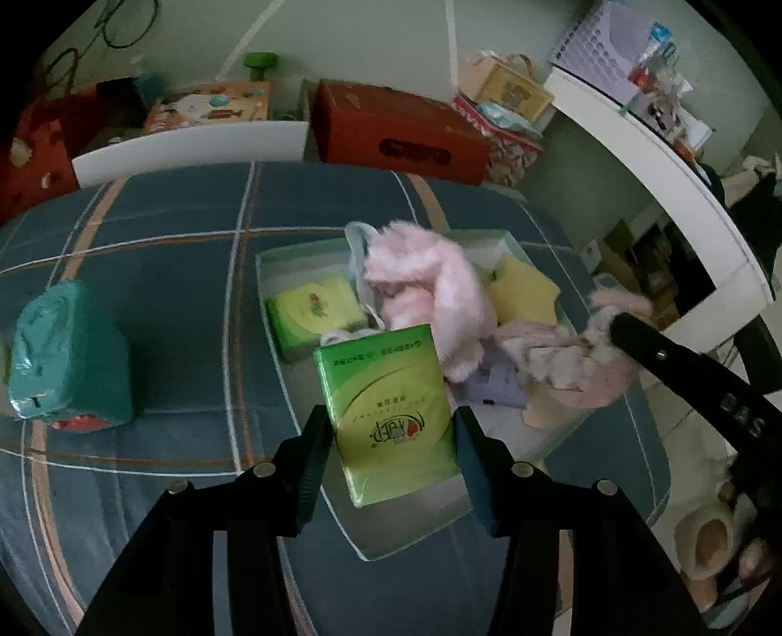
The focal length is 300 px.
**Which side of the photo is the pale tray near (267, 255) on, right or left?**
left

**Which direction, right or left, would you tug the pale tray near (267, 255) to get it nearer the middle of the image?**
right

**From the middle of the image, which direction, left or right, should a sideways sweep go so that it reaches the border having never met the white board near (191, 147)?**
right

